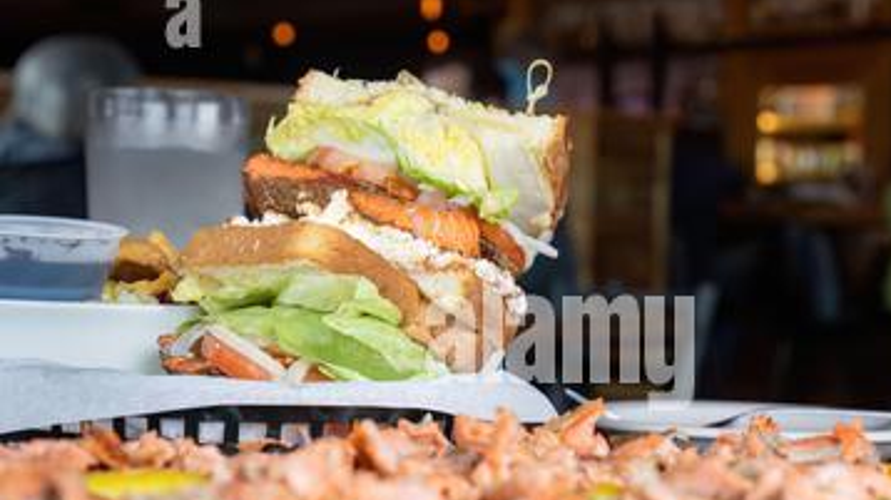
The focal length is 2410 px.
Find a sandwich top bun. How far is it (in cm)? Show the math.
Location: (436, 145)
Opposite edges: (292, 103), (566, 182)
Span in the image = √((566 - 292)² + (182 - 103)²) = 285 px
Real span ≈ 10.2 cm
Depth = focal length × real span / span in the image = 2410 × 10.2 / 285 = 86.3 cm
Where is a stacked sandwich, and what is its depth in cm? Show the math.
Location: (377, 237)
Opposite edges: (163, 351), (566, 138)
Span in the image = √((566 - 163)² + (351 - 138)²) = 456 px
Real span ≈ 16.0 cm
Depth = focal length × real span / span in the image = 2410 × 16.0 / 456 = 84.6 cm
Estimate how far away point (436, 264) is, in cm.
83.8
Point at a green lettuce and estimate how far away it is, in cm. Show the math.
Location: (312, 319)
Opposite edges: (182, 279), (441, 366)
Span in the image = √((441 - 182)² + (366 - 279)²) = 273 px
Real span ≈ 9.1 cm
Depth = focal length × real span / span in the image = 2410 × 9.1 / 273 = 80.3 cm
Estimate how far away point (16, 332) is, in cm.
81.4
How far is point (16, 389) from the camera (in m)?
0.77
